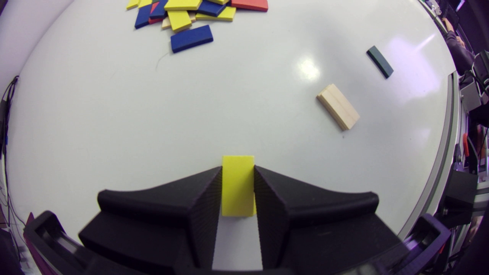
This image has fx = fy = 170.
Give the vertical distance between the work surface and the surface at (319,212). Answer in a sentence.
The surface at (319,212) is 8.1 cm above the work surface.

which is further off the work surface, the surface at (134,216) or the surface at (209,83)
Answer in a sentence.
Of the surface at (134,216) and the surface at (209,83), the surface at (134,216) is higher.

